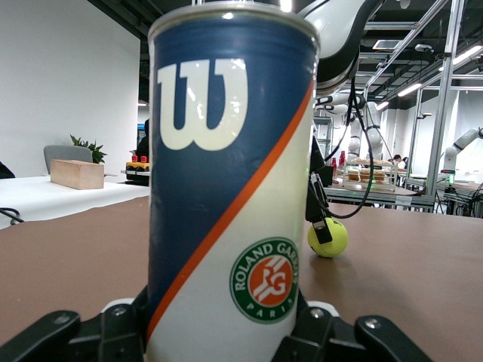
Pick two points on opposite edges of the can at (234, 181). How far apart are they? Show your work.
Real size ≈ 5.8 cm
Endpoints: (151, 180), (307, 182)
Size in the image = √((307 − 151)² + (182 − 180)²) = 156 px
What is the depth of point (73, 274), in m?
0.36
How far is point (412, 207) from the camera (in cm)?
160.7
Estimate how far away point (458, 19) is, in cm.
145.7
